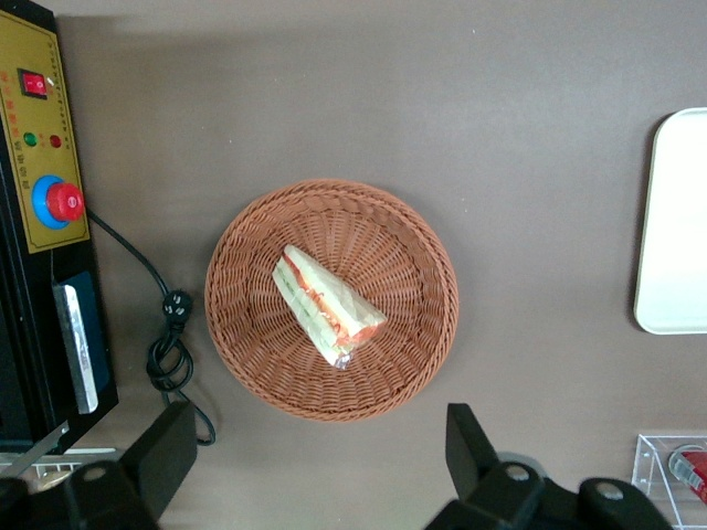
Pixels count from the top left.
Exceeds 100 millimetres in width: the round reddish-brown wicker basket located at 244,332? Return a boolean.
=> True
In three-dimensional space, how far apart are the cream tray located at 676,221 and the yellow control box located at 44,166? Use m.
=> My estimate is 0.72 metres.
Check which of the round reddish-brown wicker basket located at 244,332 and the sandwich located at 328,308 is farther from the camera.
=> That's the round reddish-brown wicker basket.
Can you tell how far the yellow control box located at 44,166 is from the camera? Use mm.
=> I'd estimate 455 millimetres.
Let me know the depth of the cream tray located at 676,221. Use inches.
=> About 20 inches from the camera.
